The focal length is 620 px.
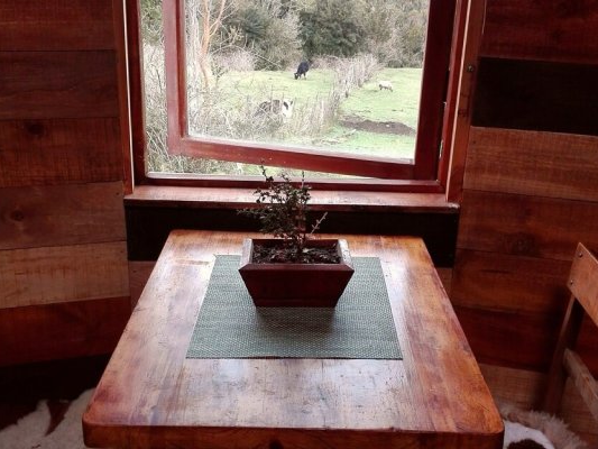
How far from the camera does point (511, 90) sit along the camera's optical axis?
5.75ft

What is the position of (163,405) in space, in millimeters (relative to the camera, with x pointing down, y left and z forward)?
(313, 234, 1069)

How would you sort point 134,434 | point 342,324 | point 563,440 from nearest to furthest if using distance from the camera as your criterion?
point 134,434, point 342,324, point 563,440

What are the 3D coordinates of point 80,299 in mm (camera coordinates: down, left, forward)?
(236, 691, 1950)

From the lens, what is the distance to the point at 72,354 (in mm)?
2006

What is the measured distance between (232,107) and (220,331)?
0.92m

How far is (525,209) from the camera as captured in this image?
1.85 meters

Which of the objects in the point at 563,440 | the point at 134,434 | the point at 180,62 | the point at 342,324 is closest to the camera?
the point at 134,434

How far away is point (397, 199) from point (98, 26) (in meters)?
1.01

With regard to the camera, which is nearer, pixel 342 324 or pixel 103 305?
pixel 342 324

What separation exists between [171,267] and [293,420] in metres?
0.68

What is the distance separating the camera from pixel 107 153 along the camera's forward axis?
1.82 meters

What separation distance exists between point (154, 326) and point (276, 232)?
352 millimetres

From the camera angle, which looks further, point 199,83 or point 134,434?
point 199,83

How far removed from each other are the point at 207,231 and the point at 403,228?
1.96ft

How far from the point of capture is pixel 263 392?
1.11 m

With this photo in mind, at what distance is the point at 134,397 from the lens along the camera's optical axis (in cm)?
109

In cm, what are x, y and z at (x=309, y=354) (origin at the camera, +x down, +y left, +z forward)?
(25, -2, 122)

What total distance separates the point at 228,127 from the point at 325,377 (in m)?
1.09

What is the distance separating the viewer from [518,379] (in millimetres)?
2028

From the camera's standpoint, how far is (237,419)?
1.04 metres

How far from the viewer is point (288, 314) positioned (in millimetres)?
1378

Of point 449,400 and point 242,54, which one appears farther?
point 242,54
